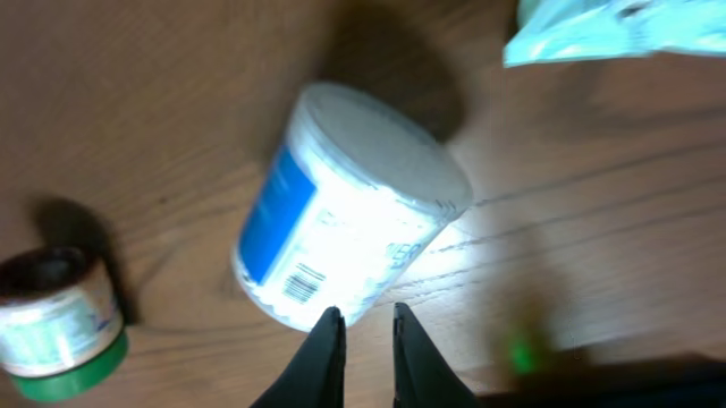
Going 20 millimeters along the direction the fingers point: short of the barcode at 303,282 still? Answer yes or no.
yes

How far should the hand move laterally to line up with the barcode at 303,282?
left by 0.022 meters

